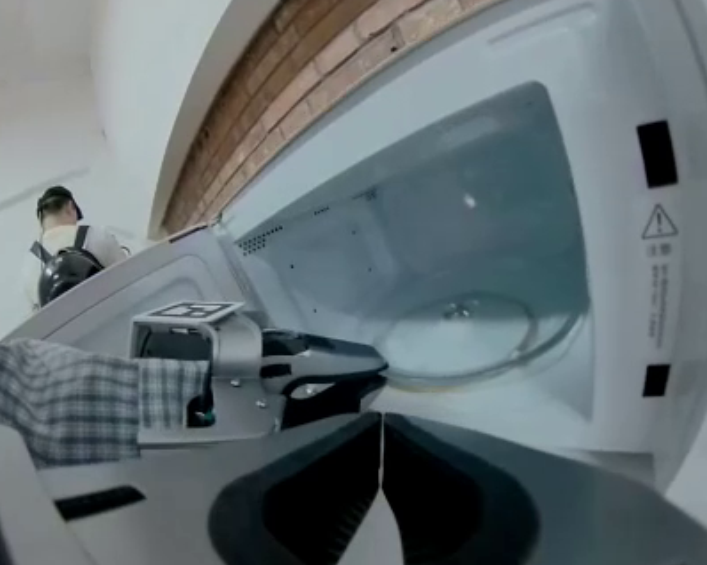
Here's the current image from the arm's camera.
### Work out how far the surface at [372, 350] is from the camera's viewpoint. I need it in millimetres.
Approximately 220 millimetres

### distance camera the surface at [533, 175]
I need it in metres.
Approximately 0.264 metres

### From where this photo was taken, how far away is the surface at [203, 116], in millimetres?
Approximately 742 millimetres

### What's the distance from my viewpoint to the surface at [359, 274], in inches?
Approximately 16.4 inches

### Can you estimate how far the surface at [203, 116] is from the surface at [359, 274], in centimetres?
Approximately 79.5 centimetres

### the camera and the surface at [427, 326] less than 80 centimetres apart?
Yes

